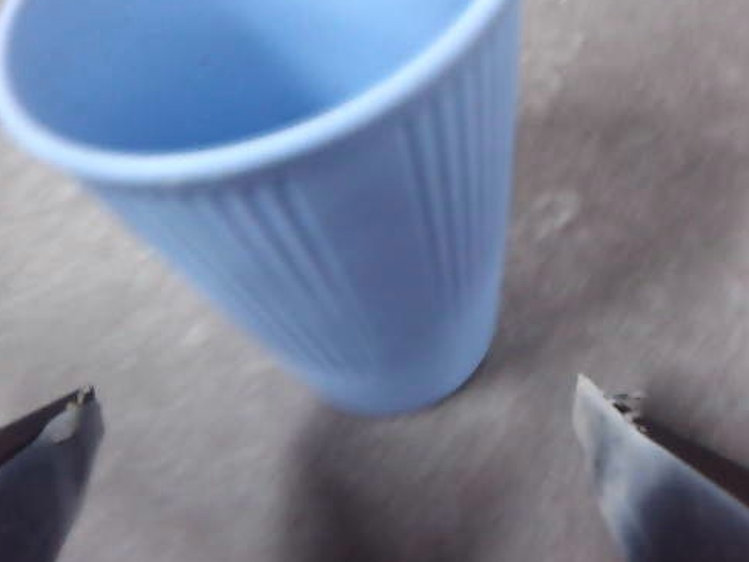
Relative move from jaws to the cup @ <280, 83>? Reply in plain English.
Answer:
Measured from the fingertips in the gripper frame, the cup @ <280, 83> lies 1.5 centimetres to the left, 5.5 centimetres up and 4.9 centimetres forward.
